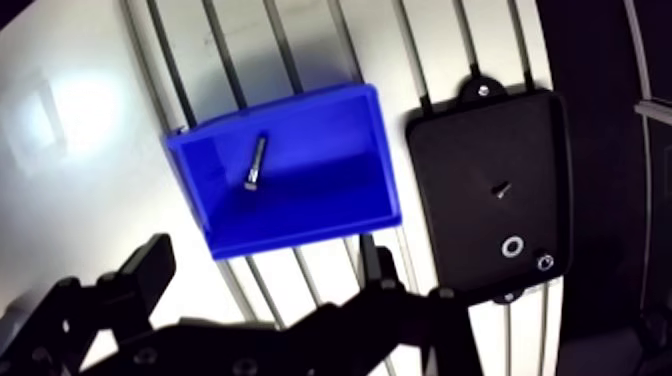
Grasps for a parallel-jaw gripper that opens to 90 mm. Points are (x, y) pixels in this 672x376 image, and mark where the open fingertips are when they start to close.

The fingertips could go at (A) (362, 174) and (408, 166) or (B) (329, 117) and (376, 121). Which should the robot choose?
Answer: A

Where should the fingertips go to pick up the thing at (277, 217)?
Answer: [[305, 187], [327, 247]]

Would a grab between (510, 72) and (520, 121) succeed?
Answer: Yes

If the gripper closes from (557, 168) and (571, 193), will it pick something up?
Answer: No

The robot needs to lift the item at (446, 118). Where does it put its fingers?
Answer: [[553, 188], [576, 181]]

